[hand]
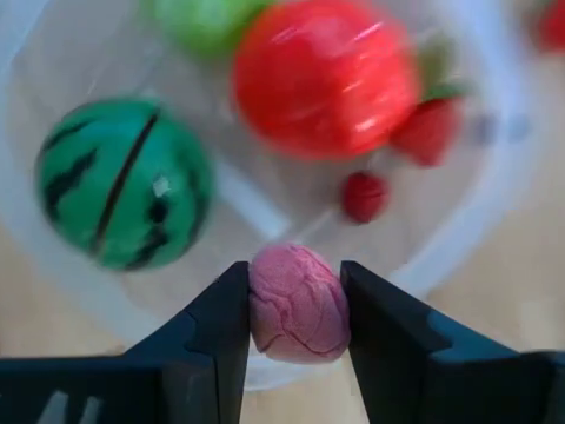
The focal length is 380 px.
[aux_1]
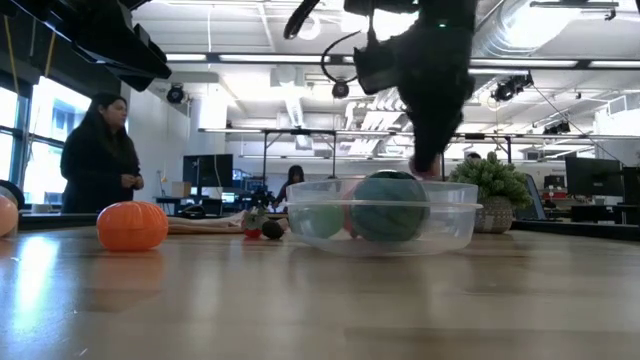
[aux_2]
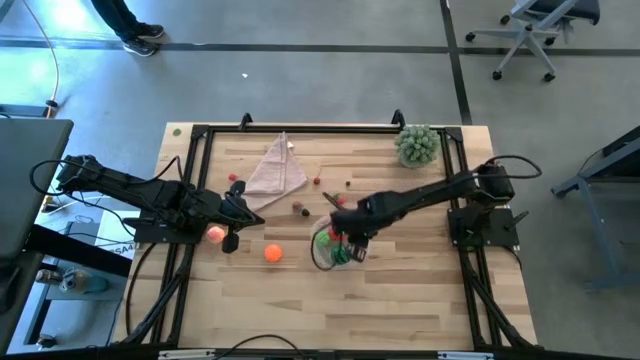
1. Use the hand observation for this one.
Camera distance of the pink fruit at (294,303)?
Roughly 0.089 meters
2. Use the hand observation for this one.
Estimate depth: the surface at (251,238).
Roughly 0.179 meters
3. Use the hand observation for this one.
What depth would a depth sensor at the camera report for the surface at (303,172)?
Roughly 0.174 meters
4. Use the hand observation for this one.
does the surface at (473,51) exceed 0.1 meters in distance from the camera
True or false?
True
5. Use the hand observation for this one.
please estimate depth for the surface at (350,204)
Roughly 0.169 meters
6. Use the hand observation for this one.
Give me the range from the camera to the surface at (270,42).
Roughly 0.116 meters
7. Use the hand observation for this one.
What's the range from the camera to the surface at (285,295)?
Roughly 0.090 meters
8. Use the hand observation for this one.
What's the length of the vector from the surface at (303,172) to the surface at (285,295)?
Roughly 0.092 meters
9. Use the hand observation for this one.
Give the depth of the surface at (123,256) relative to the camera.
Roughly 0.130 meters
